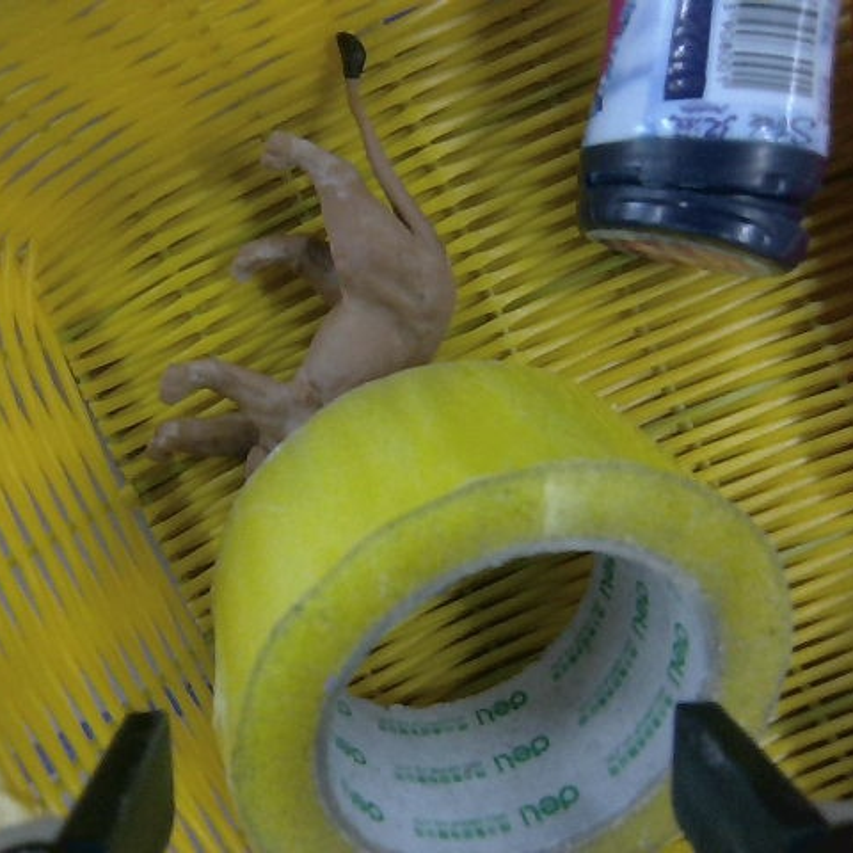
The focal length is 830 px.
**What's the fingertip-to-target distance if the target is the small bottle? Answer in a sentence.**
The gap from the gripper tips to the small bottle is around 124 mm.

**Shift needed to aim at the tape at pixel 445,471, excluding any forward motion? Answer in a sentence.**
Aligning the claw with the tape at pixel 445,471 in the tool frame takes 3 mm right and 52 mm up.

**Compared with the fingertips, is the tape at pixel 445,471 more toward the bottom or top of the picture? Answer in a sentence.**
The tape at pixel 445,471 is closer to the top edge than the fingertips.

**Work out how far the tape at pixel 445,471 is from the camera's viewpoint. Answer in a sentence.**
From the lens, the tape at pixel 445,471 is about 138 mm away.

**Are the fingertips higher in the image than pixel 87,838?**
Yes.

